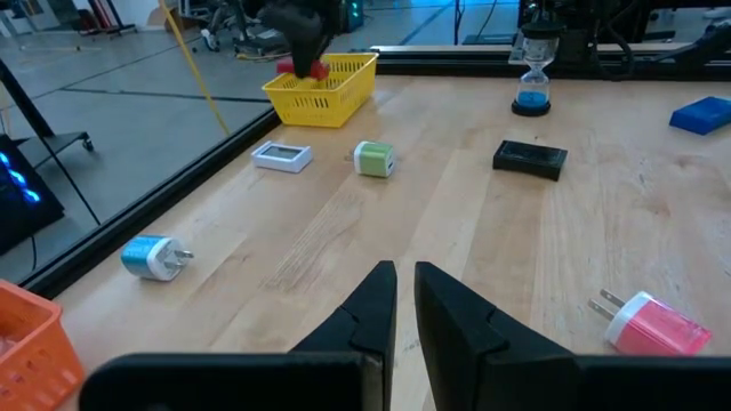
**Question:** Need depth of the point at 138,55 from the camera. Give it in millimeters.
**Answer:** Looks like 4512mm.

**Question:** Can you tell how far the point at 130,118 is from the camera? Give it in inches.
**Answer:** That's 120.3in.

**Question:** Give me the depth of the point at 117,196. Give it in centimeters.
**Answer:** 206.7cm from the camera.

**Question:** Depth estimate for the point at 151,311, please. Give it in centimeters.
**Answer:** The point at 151,311 sits about 27.2cm away.

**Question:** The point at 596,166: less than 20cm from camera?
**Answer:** No

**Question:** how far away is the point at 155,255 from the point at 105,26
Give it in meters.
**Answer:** Looks like 7.024m.

